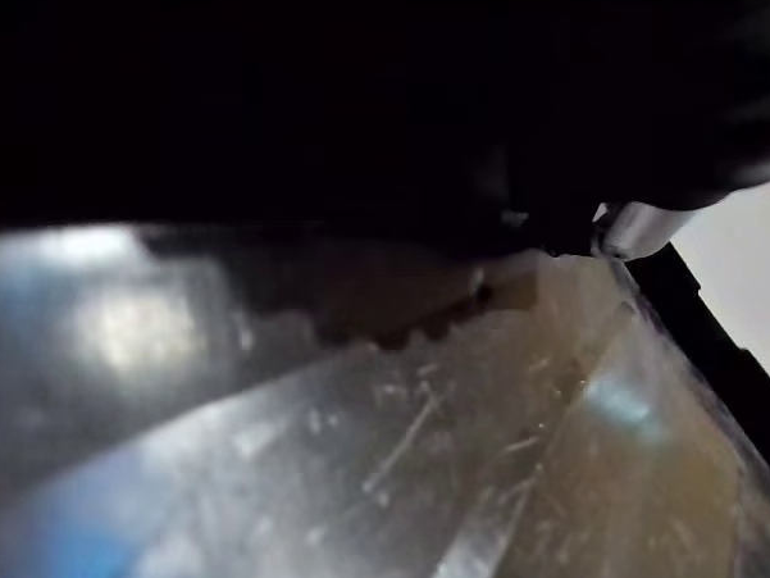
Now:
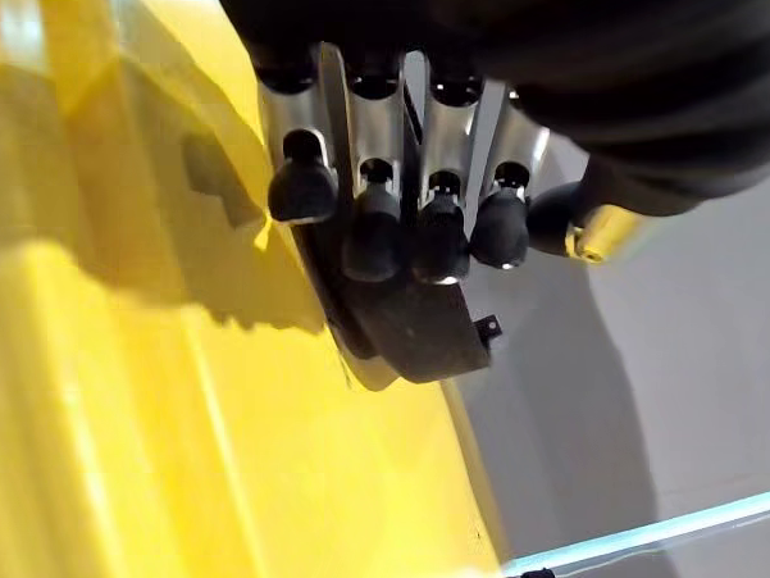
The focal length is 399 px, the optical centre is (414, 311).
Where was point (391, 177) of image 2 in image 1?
moved
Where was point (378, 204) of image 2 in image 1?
moved
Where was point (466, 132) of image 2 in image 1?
moved
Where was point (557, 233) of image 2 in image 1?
on the gripper
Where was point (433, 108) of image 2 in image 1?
moved
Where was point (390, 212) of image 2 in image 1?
moved
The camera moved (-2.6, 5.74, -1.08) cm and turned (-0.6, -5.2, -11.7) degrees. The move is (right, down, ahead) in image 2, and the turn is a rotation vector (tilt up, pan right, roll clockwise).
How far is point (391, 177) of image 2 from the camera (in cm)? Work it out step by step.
Same point in image 1: it moved, so can't triangulate
Estimated depth ~ 10.7 cm
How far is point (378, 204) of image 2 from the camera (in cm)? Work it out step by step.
Same point in image 1: it moved, so can't triangulate
Estimated depth ~ 10.5 cm
